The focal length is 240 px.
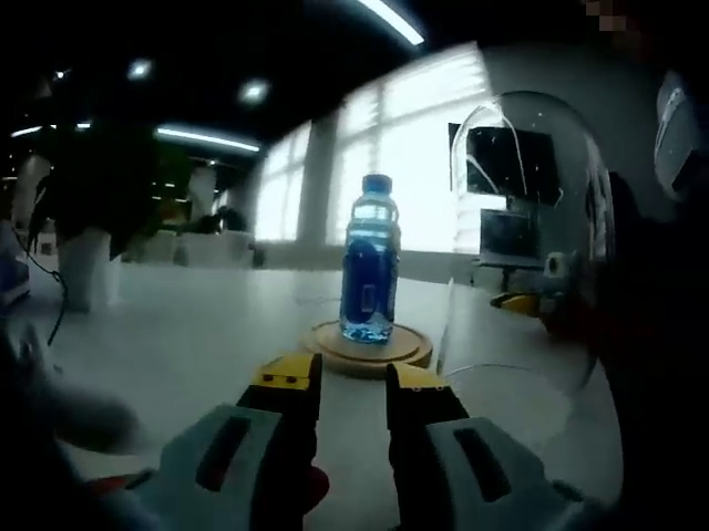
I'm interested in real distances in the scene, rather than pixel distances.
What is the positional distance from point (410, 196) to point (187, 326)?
1.724 metres

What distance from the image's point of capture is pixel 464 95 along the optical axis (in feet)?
4.540

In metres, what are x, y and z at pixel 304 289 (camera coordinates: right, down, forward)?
(-0.187, 0.106, 0.760)

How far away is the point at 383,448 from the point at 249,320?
33.1 cm

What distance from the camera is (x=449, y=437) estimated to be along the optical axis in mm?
52

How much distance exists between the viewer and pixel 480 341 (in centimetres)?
33.9

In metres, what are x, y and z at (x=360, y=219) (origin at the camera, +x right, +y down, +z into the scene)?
(0.000, -0.045, 0.276)

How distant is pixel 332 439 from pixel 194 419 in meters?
0.108

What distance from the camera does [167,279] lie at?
601 millimetres

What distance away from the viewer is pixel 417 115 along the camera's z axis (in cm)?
170.8

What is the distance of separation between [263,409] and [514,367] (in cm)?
30.1

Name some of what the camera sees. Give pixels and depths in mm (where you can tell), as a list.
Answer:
- blue Mizone bottle [370,266]: 273 mm
- clear glass dome cover [532,238]
- white pot [86,266]

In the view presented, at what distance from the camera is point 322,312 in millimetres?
493

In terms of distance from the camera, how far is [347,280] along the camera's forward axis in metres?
0.286

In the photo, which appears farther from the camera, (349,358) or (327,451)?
(349,358)

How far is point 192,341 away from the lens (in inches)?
9.45

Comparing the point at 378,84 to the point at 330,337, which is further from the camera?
the point at 378,84

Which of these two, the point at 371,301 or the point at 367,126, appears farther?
the point at 367,126
